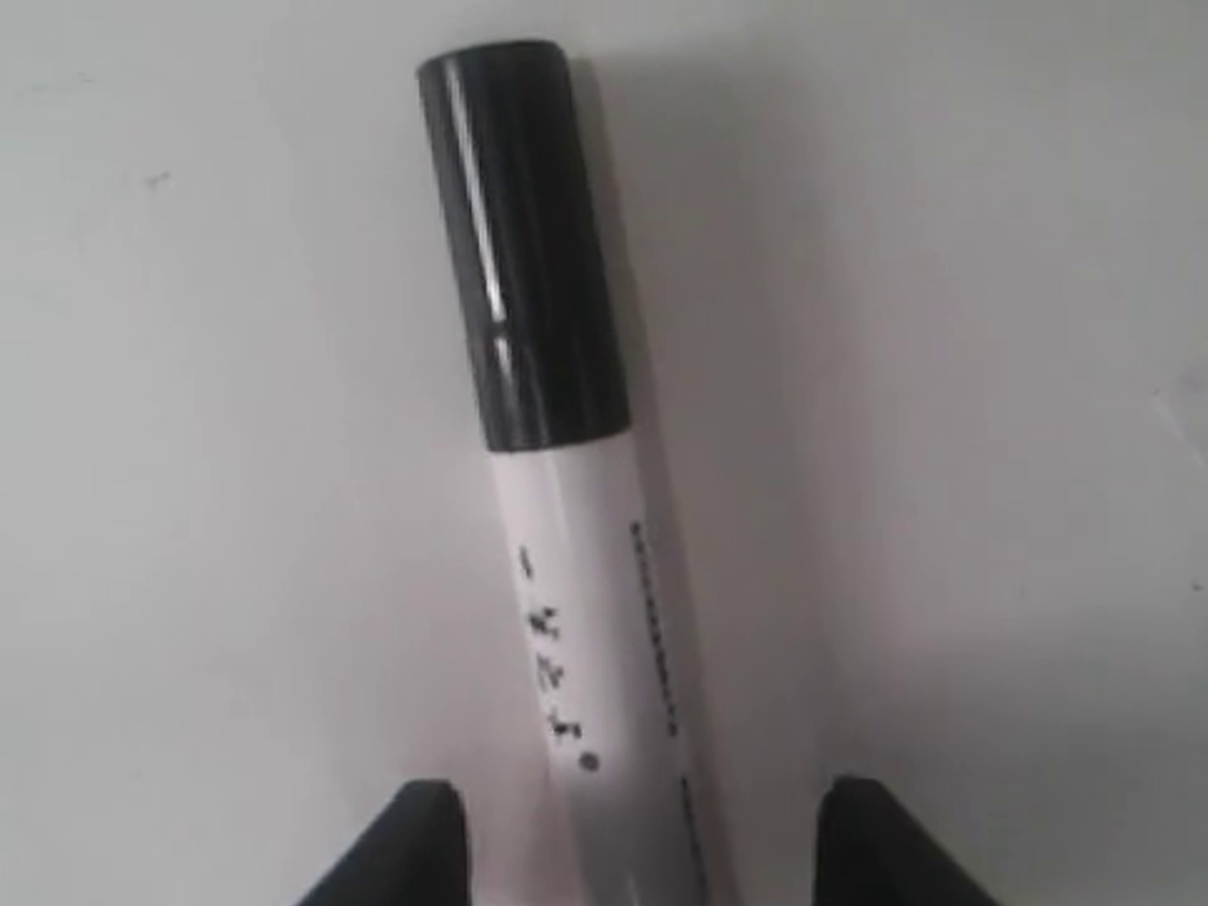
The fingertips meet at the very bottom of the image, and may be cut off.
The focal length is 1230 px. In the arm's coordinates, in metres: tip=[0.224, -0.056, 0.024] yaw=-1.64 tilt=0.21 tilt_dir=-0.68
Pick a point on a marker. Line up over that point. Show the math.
Marker: at (497, 101)
Where the gripper would land: (639, 873)
Gap right in the picture ≈ -0.013 m
Gap up in the picture ≈ 0.071 m
Picture right, in the arm's axes = (cos(yaw), sin(yaw)) = (cos(-1.64), sin(-1.64)) = (-0.069, -0.998)
Picture up, in the arm's axes = (-sin(yaw), cos(yaw)) = (0.998, -0.069)
Move = gap right * picture right + gap up * picture up = -0.013 * (-0.069, -0.998) + 0.071 * (0.998, -0.069) = (0.072, 0.008) m
Target = tip + move = (0.224, -0.056) + (0.072, 0.008) = (0.296, -0.048) m
Distance to move = sqrt(0.072^2 + 0.008^2) = 0.072 m
Lined up before moving (within 0.02 m)? 0.072 >= 0.02, so no
